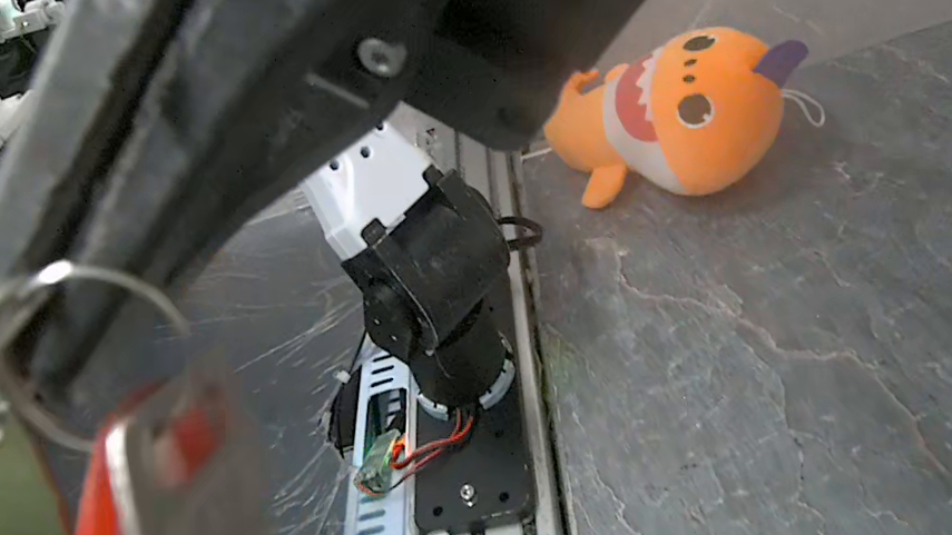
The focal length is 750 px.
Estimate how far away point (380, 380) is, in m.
0.534
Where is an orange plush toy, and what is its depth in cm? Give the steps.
Location: (678, 115)
Edge pixels: (566, 163), (785, 80)
Size in pixels = √((785 − 566)² + (163 − 80)²) = 234 px
Actual size ≈ 17.2 cm
Distance = focal length × actual size ÷ size in pixels = 750 × 17.2 ÷ 234 = 55.1 cm
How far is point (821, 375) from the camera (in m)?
0.422
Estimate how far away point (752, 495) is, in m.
0.387
